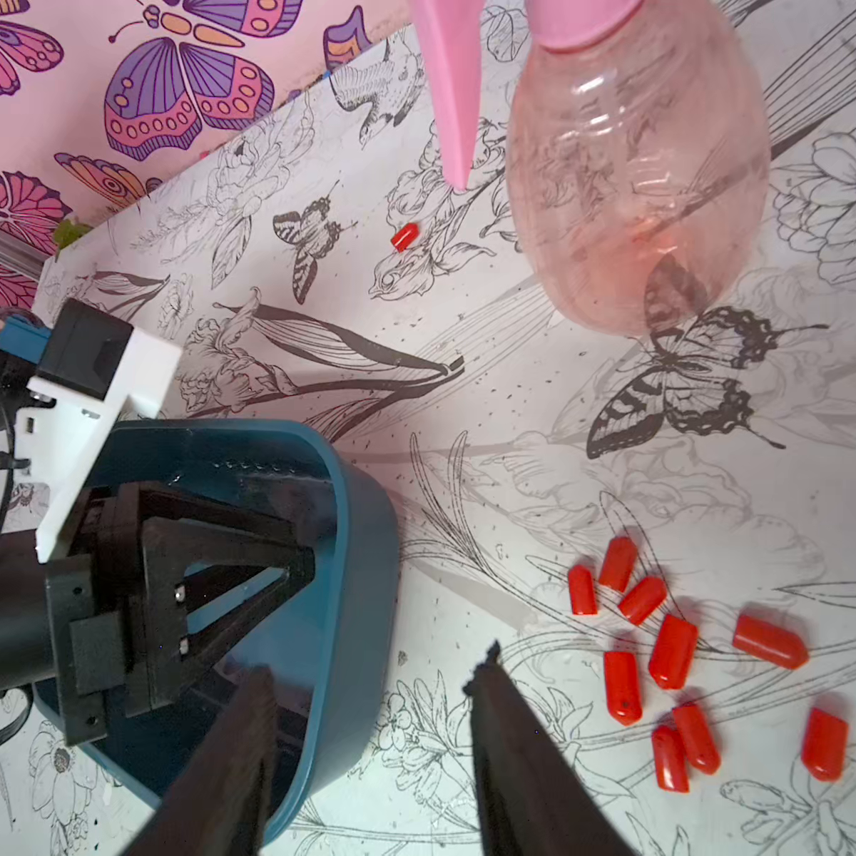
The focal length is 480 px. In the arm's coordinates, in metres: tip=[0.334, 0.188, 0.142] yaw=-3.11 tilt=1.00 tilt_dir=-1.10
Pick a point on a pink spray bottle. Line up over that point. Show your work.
Pink spray bottle: pixel (634, 186)
Going straight down, the gripper lands at: (555, 666)
Gap right in the picture: about 0.064 m
Gap up in the picture: about 0.128 m
Picture right, in the arm's axes = (cos(yaw), sin(yaw)) = (cos(-3.11), sin(-3.11)) = (-1.000, -0.032)
Picture up, in the arm's axes = (-sin(yaw), cos(yaw)) = (0.032, -1.000)
Move = gap right * picture right + gap up * picture up = 0.064 * (-1.000, -0.032) + 0.128 * (0.032, -1.000) = (-0.060, -0.130) m
New position = tip + move = (0.334, 0.188) + (-0.060, -0.130) = (0.274, 0.058) m
Distance to move = sqrt((-0.060)^2 + (-0.130)^2) = 0.143 m
Already lined up (within 0.02 m)? 0.143 >= 0.02, so no
